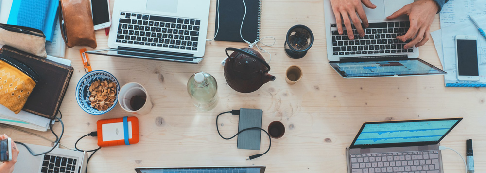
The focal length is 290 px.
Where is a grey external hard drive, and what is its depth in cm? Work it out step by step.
Position in the image: (250, 134)
Endpoints: (248, 149), (251, 108)
Apparent span = √((251 − 248)² + (149 − 108)²) = 41 px
Physical span ≈ 12.9 cm
Distance from the camera = focal length × physical span ÷ apparent span = 290 × 12.9 ÷ 41 = 91.2 cm
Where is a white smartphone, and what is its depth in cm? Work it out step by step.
Position in the image: (467, 58)
Endpoints: (465, 35), (469, 80)
Apparent span = √((469 − 465)² + (80 − 35)²) = 45 px
Physical span ≈ 15.0 cm
Distance from the camera = focal length × physical span ÷ apparent span = 290 × 15.0 ÷ 45 = 96.7 cm
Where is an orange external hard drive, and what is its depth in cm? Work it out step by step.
Position in the image: (117, 131)
Endpoints: (97, 134), (138, 128)
Apparent span = √((138 − 97)² + (134 − 128)²) = 41 px
Physical span ≈ 12.8 cm
Distance from the camera = focal length × physical span ÷ apparent span = 290 × 12.8 ÷ 41 = 90.5 cm
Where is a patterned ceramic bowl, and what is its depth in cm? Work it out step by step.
Position in the image: (86, 93)
Endpoints: (82, 109), (105, 71)
Apparent span = √((105 − 82)² + (109 − 71)²) = 44 px
Physical span ≈ 13.5 cm
Distance from the camera = focal length × physical span ÷ apparent span = 290 × 13.5 ÷ 44 = 89.0 cm
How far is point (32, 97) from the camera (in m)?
0.90
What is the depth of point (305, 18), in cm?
100.3
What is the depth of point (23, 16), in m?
0.89
